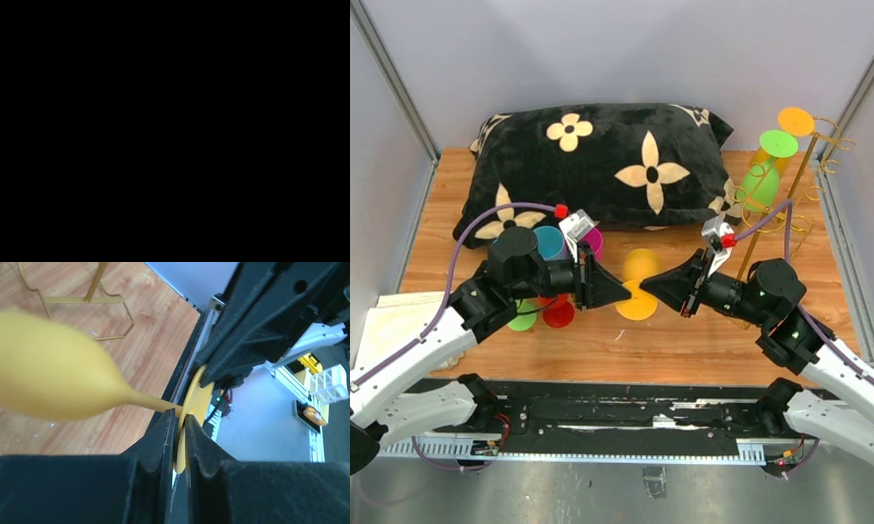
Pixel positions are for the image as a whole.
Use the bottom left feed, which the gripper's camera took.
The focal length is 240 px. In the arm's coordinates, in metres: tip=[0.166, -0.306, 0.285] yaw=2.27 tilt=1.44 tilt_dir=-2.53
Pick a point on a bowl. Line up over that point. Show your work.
Bowl: at (41, 384)
Going straight down, the gripper lands at: (72, 477)
Error right in the image ≈ -0.077 m
Error up in the image ≈ 0.013 m
Image right, in the arm's axes = (cos(yaw), sin(yaw)) = (cos(2.27), sin(2.27)) = (-0.644, 0.765)
Image up, in the arm's axes = (-sin(yaw), cos(yaw)) = (-0.765, -0.644)
Move = error right × image right + error up × image up = -0.077 × (-0.644, 0.765) + 0.013 × (-0.765, -0.644) = (0.040, -0.067) m
Target = tip + move = (0.166, -0.306) + (0.040, -0.067) = (0.206, -0.373) m
Distance to move = √(0.040² + (-0.067)²) = 0.078 m
Lined up to begin with (within 0.02 m)? 0.078 ≥ 0.02, so no
